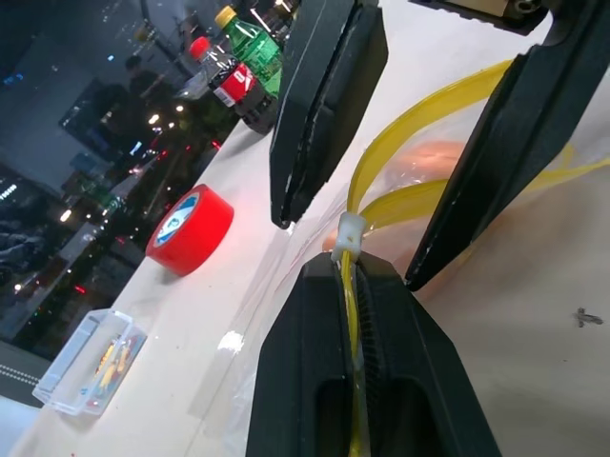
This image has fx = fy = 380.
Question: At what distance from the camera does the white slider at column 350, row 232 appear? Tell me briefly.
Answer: I'd estimate 3.4 in.

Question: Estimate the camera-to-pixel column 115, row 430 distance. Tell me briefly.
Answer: Its depth is about 12.7 in.

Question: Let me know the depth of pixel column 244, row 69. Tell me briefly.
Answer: 19.1 in, roughly.

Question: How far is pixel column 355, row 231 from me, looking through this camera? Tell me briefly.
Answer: Maybe 3.4 in.

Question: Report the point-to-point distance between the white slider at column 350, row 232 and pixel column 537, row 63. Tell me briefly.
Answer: Roughly 2.1 in.

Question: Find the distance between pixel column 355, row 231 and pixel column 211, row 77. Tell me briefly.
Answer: Somewhere around 18.4 in.

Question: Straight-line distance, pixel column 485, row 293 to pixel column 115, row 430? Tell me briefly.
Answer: The distance is about 12.6 in.

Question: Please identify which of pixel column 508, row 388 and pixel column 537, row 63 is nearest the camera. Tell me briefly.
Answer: The nearer one is pixel column 537, row 63.

